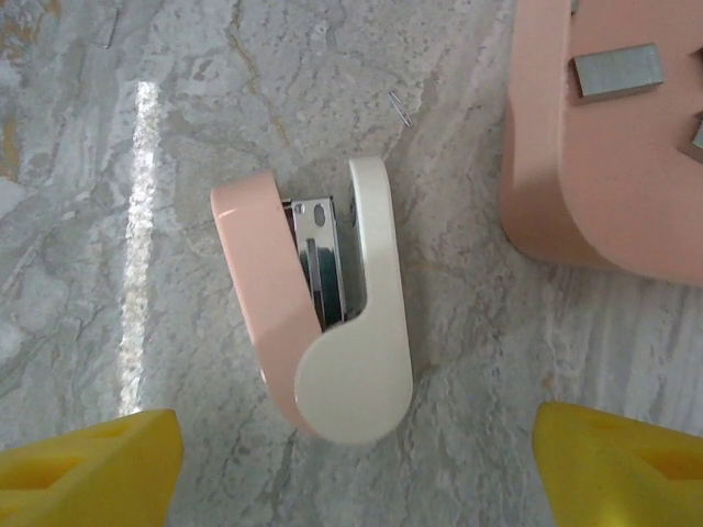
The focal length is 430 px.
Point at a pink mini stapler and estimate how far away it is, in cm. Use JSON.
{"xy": [335, 361], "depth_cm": 9.4}
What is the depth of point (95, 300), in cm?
11.4
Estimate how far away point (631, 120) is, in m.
0.129
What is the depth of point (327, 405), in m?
0.093
